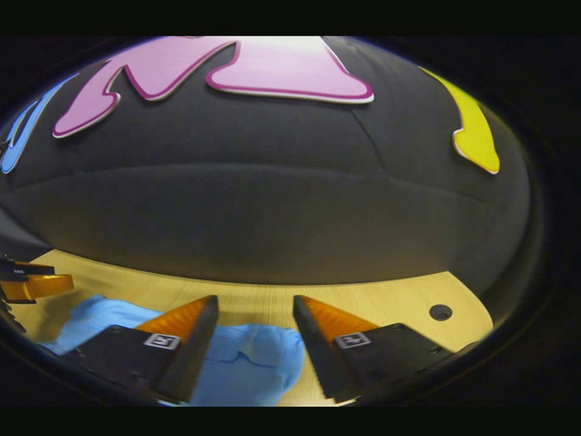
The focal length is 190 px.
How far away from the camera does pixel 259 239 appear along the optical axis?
222 millimetres

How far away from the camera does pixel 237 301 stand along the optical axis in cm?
24.8

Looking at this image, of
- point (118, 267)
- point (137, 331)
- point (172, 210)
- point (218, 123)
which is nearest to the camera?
point (137, 331)

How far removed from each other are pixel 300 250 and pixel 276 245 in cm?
3.3

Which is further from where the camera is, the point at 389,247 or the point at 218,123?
the point at 389,247

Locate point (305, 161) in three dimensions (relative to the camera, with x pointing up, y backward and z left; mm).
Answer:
(62, -173, -17)

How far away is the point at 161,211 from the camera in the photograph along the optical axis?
0.592ft

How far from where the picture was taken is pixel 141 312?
0.16m

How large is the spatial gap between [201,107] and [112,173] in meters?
0.15

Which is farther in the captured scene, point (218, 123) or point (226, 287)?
point (226, 287)

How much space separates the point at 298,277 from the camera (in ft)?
0.92

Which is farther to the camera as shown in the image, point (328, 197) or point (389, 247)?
point (389, 247)

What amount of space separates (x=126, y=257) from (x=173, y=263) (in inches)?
4.33

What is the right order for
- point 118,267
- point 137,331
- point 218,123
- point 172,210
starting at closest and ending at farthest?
point 137,331
point 218,123
point 172,210
point 118,267

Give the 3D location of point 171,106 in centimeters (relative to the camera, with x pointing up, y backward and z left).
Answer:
(13.0, -11.3, 10.4)

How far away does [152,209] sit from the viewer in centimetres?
17.5

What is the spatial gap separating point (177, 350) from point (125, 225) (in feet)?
0.78

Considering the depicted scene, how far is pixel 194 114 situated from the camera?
12.5 centimetres

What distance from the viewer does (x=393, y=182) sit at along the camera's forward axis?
0.636 ft

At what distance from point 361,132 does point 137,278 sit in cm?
44.2

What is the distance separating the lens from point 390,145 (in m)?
0.17

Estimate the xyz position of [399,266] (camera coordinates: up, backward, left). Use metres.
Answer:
(-0.099, -0.297, -0.224)

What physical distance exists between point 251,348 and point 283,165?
0.24 meters
